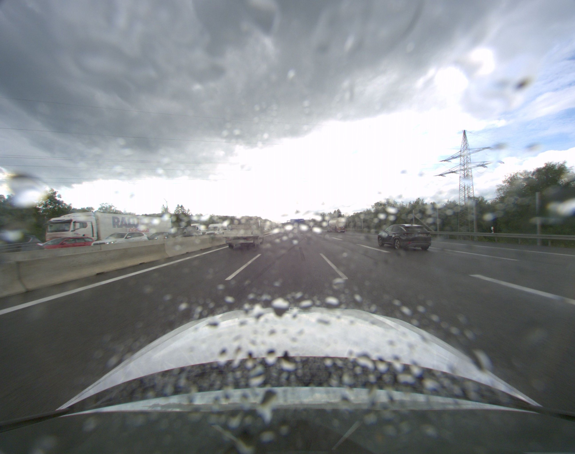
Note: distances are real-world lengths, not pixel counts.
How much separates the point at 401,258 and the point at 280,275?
6102mm

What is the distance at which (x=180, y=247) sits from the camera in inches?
516

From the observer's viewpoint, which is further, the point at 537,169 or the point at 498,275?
the point at 537,169

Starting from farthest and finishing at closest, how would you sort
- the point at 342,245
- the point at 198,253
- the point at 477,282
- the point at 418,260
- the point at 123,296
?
the point at 342,245 > the point at 198,253 > the point at 418,260 > the point at 477,282 > the point at 123,296

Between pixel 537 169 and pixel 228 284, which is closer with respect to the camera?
pixel 228 284

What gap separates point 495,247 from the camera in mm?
14036

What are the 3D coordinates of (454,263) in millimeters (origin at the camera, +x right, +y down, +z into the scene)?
(6451, 1461, 8497)

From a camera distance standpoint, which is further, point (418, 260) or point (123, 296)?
point (418, 260)

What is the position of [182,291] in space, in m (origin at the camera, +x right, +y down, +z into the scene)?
(-2.69, 1.61, 5.31)

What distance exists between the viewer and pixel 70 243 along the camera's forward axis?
16.9 m

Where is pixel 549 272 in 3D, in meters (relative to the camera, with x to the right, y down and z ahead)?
(7.92, 1.42, 6.60)

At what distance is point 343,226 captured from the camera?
52.6m

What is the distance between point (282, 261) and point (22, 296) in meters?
7.60

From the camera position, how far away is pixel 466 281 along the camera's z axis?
5707 mm

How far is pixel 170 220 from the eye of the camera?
1432 inches

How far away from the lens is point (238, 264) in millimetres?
9130

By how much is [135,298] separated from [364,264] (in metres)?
7.29

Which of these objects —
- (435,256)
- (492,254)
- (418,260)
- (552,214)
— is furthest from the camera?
(552,214)

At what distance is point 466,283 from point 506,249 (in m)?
10.7

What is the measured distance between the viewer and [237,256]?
1168 centimetres

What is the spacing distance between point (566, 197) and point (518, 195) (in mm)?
4906

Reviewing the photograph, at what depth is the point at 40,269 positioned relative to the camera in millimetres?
5918

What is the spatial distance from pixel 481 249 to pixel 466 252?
1859 mm
